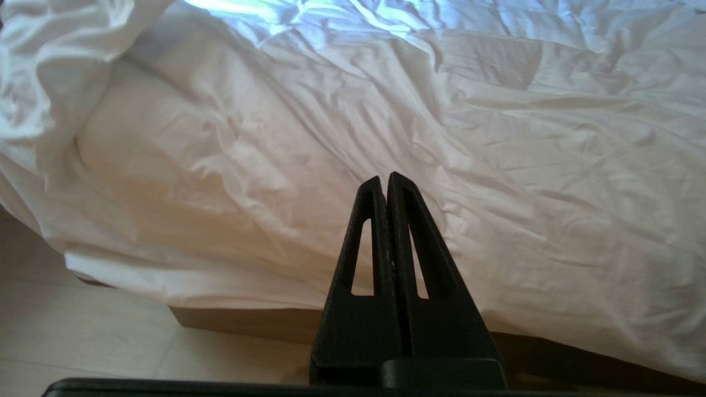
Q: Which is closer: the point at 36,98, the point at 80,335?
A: the point at 36,98
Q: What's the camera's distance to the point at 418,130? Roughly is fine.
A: 43cm
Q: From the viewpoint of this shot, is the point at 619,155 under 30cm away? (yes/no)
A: no
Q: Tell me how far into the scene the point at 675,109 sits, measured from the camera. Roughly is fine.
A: 46cm
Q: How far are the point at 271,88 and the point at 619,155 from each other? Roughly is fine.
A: 41cm
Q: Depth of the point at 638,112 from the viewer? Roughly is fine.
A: 43cm
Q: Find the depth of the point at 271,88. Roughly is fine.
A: 44cm
